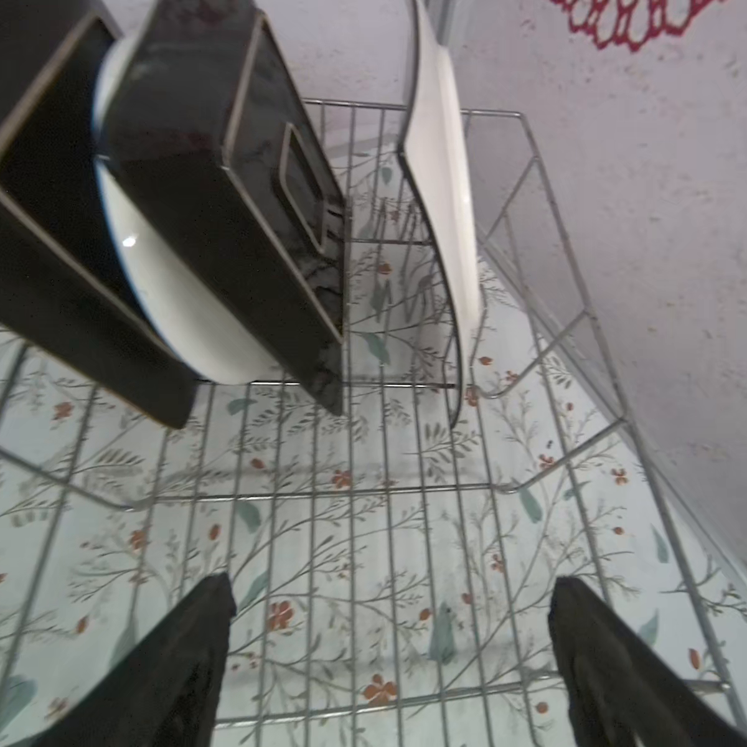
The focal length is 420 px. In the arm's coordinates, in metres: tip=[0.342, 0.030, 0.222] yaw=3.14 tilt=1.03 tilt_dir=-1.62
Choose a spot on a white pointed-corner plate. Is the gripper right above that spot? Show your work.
White pointed-corner plate: at (196, 325)
Where the gripper would land: (365, 629)
Offset right in the picture ≈ -0.097 m
Offset up in the picture ≈ 0.129 m
Picture right, in the arm's axes = (cos(yaw), sin(yaw)) = (cos(3.14), sin(3.14)) = (-1.000, 0.002)
Picture up, in the arm's axes = (-sin(yaw), cos(yaw)) = (-0.002, -1.000)
Move = offset right * picture right + offset up * picture up = -0.097 * (-1.000, 0.002) + 0.129 * (-0.002, -1.000) = (0.097, -0.129) m
Goal = tip + move = (0.342, 0.030) + (0.097, -0.129) = (0.439, -0.099) m
Distance to move = sqrt(0.097^2 + (-0.129)^2) = 0.161 m
Lined up (within 0.02 m)? 0.161 >= 0.02, so no
